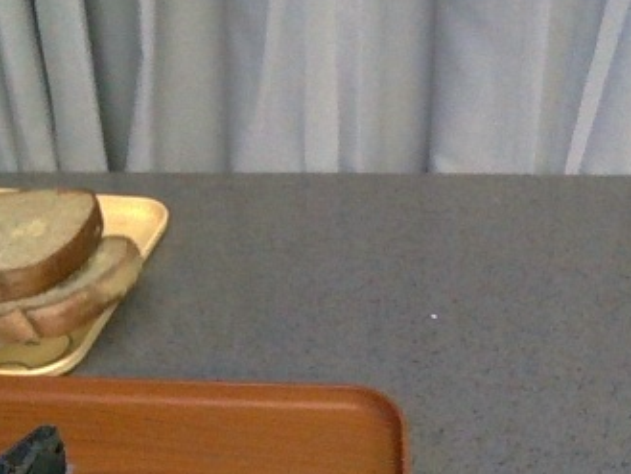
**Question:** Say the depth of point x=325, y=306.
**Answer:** about 0.529 meters

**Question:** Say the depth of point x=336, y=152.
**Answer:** about 0.697 meters

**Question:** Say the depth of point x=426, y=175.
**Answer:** about 0.701 meters

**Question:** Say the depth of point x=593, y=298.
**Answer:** about 0.532 meters

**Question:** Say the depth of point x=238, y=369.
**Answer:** about 0.471 meters

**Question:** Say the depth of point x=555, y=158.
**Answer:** about 0.680 meters

